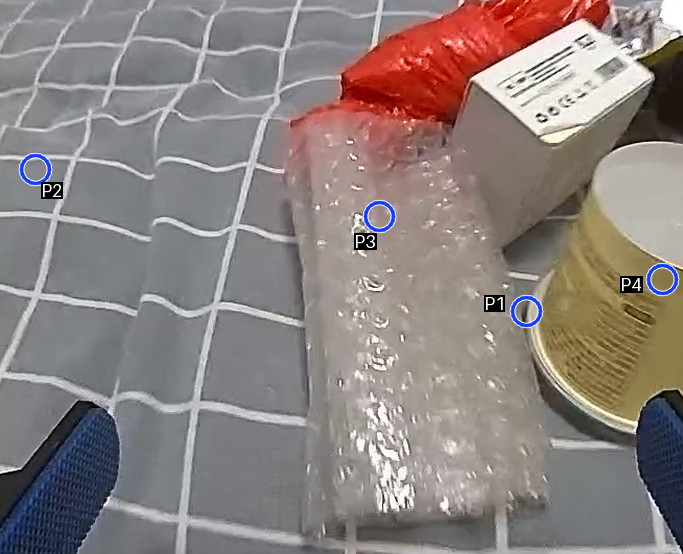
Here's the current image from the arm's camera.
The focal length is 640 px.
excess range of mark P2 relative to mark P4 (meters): 0.12
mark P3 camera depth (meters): 0.22
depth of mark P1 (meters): 0.23
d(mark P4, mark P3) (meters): 0.10
